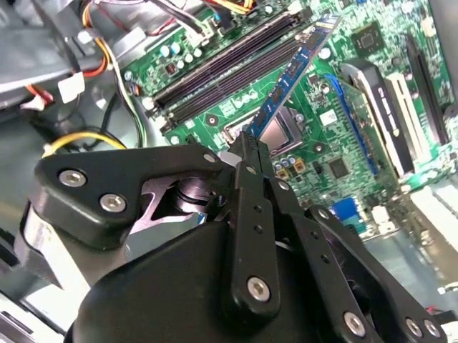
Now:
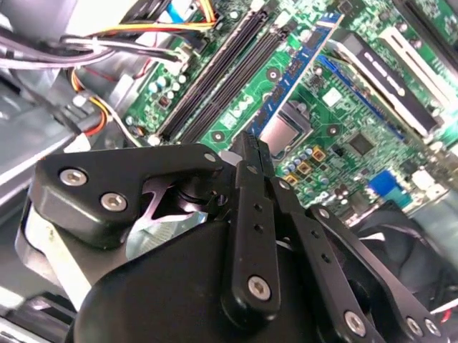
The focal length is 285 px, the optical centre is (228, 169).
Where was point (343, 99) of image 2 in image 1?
[337, 123]
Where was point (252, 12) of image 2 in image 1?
[288, 14]
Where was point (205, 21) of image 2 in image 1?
[242, 4]
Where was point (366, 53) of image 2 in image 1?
[379, 88]
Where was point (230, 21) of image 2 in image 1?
[261, 14]
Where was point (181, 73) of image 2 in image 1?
[198, 46]
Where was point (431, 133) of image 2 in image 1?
[405, 175]
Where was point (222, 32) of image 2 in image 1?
[251, 22]
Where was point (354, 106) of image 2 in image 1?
[344, 132]
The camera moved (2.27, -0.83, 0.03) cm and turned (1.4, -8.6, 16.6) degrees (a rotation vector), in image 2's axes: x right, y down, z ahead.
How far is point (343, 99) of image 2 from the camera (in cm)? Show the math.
In image 1: (337, 123)
Lens distortion: small
Without the rotation = (337, 123) rotated by (-1.4, 8.6, -16.6) degrees = (370, 90)
Disparity in x = 370 - 343 = 27 px
Pixels from centre = 370 - 228 = 142 px
Depth = (focal length * move right - pixels from centre * move ahead) / disparity = (285 * 2.27 - 142 * 0.03) / 27 = (646.95 - 4.26) / 27 = 642.69 / 27 = 23.8 cm
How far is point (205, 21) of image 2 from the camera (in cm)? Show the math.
In image 1: (242, 4)
Lens distortion: small
Without the rotation = (242, 4) rotated by (-1.4, 8.6, -16.6) degrees = (238, 9)
Disparity in x = 238 - 205 = 33 px
Pixels from centre = 238 - 228 = 10 px
Depth = (focal length * move right - pixels from centre * move ahead) / disparity = (285 * 2.27 - 10 * 0.03) / 33 = (646.95 - 0.3) / 33 = 646.65 / 33 = 19.6 cm
